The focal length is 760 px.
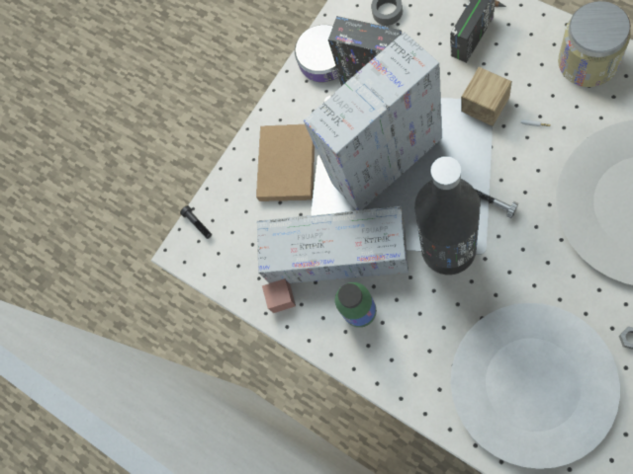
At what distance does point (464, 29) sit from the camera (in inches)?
42.54

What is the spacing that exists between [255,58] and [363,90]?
1410 millimetres

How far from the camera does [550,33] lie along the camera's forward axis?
44.42 inches

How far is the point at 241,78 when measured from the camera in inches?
88.15

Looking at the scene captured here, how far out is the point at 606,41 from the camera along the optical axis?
100.5cm

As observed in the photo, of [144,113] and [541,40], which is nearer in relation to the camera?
[541,40]

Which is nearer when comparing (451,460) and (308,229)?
(308,229)

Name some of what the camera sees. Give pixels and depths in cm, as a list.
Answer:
- bottle (447, 218): 84.9 cm
- block (486, 96): 105.9 cm
- box (285, 163): 112.1 cm
- bolt (195, 221): 112.6 cm

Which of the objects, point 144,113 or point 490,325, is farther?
point 144,113

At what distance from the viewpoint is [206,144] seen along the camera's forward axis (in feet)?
7.21

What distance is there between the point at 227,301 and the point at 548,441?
0.47m

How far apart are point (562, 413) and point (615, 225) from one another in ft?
0.87

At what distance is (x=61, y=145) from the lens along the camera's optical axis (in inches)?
89.84

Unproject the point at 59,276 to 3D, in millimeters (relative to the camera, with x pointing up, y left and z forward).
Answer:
(-111, 732, 2159)

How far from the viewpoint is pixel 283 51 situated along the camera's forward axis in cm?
224.0

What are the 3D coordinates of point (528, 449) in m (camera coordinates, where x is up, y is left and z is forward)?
(-0.270, -0.269, 0.959)

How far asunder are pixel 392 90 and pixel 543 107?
311mm

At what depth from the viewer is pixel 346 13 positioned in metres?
1.20
